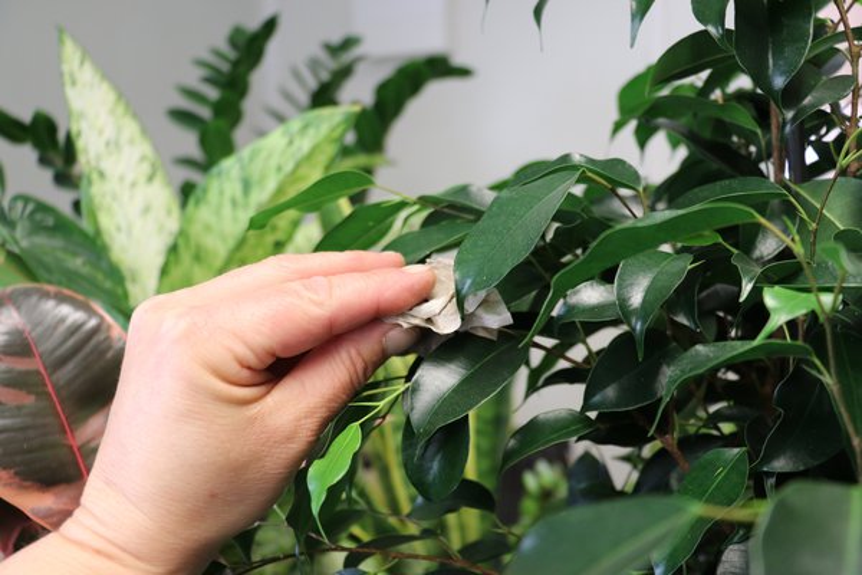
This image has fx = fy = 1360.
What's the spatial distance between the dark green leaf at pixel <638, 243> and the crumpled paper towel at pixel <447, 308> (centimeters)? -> approx. 11.2 centimeters
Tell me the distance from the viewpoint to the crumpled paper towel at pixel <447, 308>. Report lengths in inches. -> approx. 22.0 inches
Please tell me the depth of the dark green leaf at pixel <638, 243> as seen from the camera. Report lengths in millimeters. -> approx. 470 millimeters
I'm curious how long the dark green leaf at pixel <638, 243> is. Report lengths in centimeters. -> approx. 8.7 centimeters
